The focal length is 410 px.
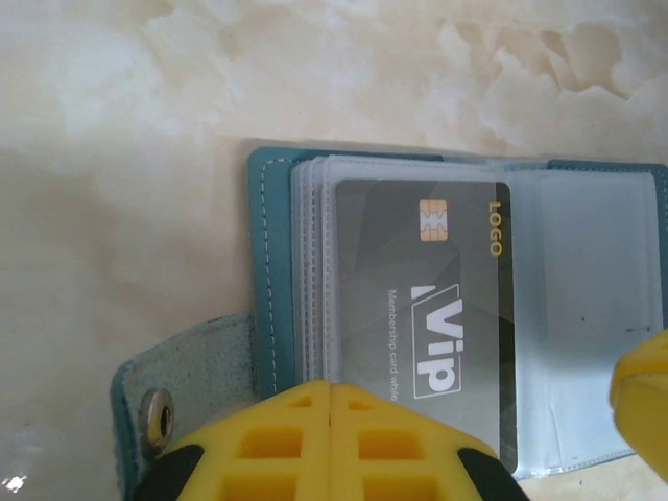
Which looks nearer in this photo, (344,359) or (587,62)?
(344,359)

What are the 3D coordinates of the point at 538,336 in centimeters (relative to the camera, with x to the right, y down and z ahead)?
(6.5, 2.5, 12.6)

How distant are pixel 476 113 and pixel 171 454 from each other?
125mm

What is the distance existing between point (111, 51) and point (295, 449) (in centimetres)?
9.6

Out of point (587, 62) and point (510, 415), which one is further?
point (587, 62)

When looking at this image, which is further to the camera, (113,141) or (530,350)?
(530,350)

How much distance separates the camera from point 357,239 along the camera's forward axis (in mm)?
106

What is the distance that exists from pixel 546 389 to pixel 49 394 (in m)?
0.14

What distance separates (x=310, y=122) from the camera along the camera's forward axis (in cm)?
11.2

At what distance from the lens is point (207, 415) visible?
9.3 centimetres

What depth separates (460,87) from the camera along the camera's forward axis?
12.9 cm

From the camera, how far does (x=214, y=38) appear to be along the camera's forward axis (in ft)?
0.34

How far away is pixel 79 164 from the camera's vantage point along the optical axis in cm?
9.2

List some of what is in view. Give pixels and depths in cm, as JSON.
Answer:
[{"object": "grey card", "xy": [428, 314], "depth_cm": 11.2}]

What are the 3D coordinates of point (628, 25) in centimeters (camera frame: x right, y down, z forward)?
(11.6, -8.8, 15.7)

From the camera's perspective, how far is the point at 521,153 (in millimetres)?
137

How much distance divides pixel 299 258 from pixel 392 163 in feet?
0.12

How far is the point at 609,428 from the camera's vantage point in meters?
0.14
